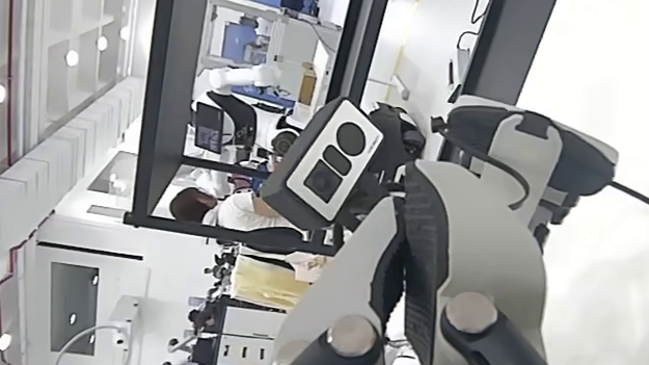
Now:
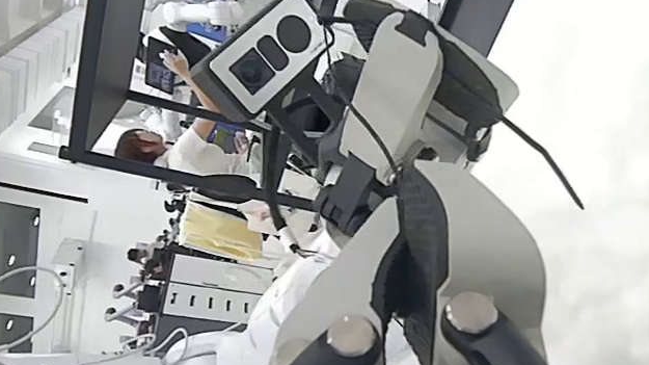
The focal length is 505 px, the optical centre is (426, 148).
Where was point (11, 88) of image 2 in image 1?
[71, 156]
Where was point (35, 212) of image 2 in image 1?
[94, 272]
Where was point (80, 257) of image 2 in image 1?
[136, 313]
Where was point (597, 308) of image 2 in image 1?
[637, 345]
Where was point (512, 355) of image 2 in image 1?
on the gripper
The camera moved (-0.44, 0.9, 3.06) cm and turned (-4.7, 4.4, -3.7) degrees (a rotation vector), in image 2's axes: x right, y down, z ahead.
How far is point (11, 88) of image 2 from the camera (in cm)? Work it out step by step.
Same point in image 1: (71, 156)
Lens distortion: too large to triangulate
Depth ≈ 391.3 cm
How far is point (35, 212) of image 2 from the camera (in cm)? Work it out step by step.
Same point in image 1: (94, 272)
Lens distortion: too large to triangulate
Depth ≈ 388.8 cm
